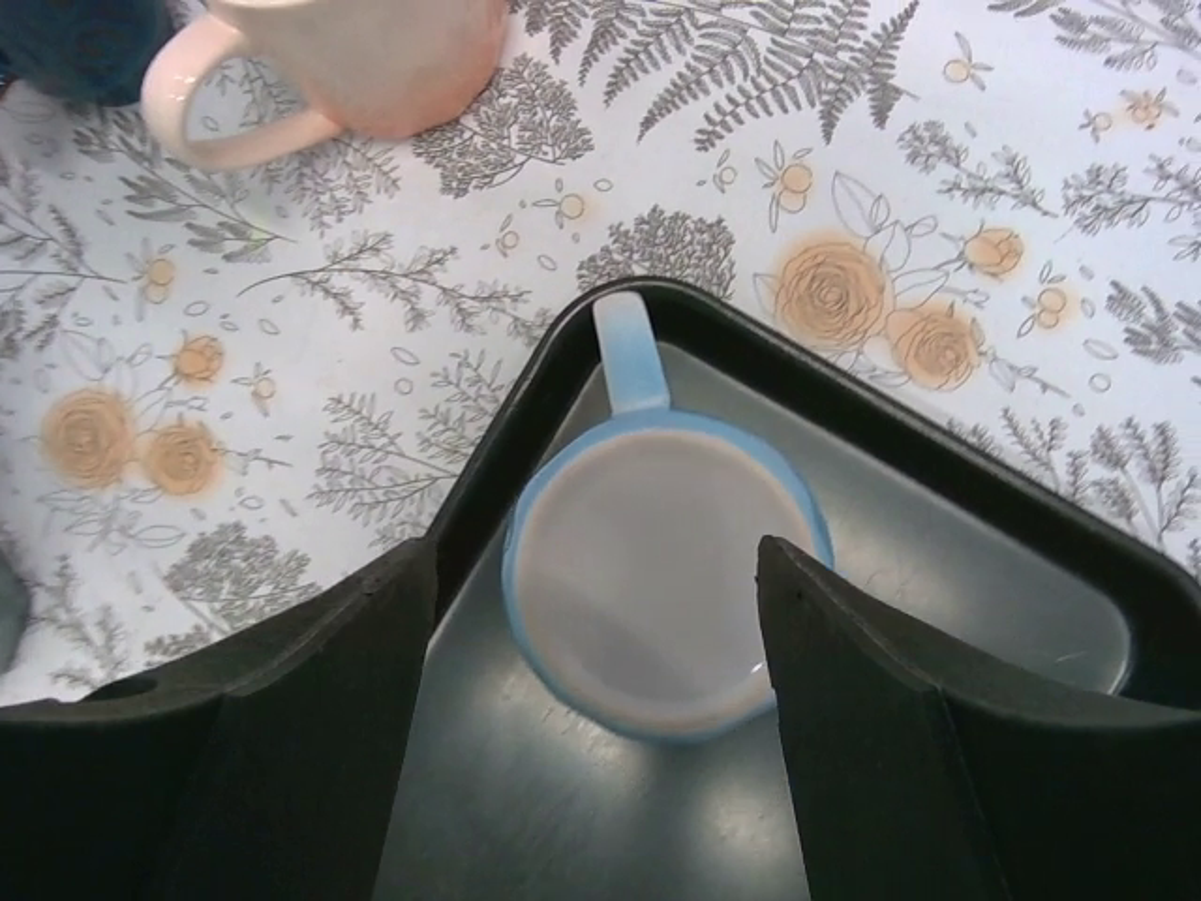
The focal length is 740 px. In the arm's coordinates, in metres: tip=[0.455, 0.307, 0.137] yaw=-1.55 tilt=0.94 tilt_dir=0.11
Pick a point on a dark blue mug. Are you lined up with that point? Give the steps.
Dark blue mug: pixel (85, 51)
Going straight down, the gripper lands at: (608, 546)
Error right in the image ≈ -0.193 m
Error up in the image ≈ 0.169 m
Image right, in the arm's axes = (cos(yaw), sin(yaw)) = (cos(-1.55), sin(-1.55)) = (0.021, -1.000)
Image up, in the arm's axes = (-sin(yaw), cos(yaw)) = (1.000, 0.021)
Move = error right × image right + error up × image up = -0.193 × (0.021, -1.000) + 0.169 × (1.000, 0.021) = (0.165, 0.197) m
New position = tip + move = (0.455, 0.307) + (0.165, 0.197) = (0.620, 0.504) m
Distance to move = √(0.165² + 0.197²) = 0.257 m
Lined up (within 0.02 m)? 0.257 ≥ 0.02, so no
